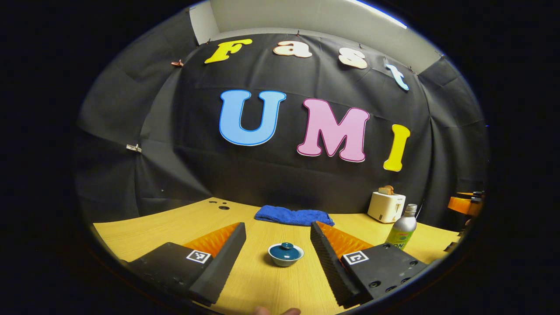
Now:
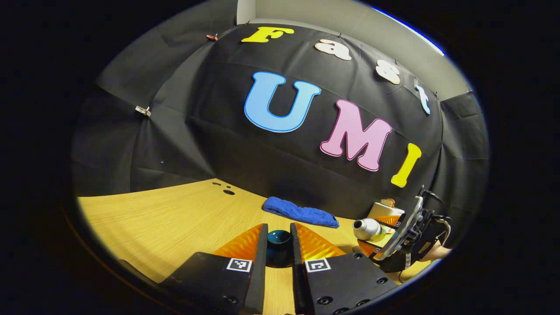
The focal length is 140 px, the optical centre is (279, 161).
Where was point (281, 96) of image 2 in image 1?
[250, 109]
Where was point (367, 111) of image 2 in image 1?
[338, 104]
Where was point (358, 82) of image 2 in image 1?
[323, 76]
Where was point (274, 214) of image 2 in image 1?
[266, 221]
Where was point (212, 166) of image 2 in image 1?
[207, 187]
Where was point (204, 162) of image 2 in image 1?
[199, 184]
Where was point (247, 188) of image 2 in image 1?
[243, 201]
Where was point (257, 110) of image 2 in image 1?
[231, 128]
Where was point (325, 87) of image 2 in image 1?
[290, 90]
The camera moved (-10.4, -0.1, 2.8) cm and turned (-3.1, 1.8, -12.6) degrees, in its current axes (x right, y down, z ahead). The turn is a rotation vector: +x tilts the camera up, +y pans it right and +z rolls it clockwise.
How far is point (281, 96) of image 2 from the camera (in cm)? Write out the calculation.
Same point in image 1: (250, 109)
Lens distortion: too large to triangulate
Estimated depth ≈ 59.3 cm
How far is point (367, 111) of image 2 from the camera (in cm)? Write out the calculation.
Same point in image 1: (338, 104)
Lens distortion: too large to triangulate
Estimated depth ≈ 59.2 cm
